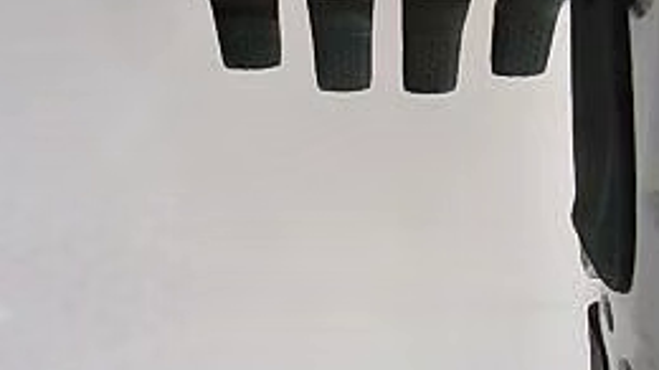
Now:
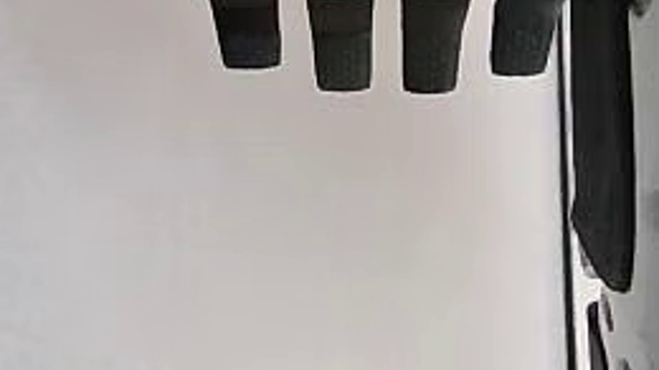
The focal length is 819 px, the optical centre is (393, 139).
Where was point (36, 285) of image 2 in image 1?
[83, 158]
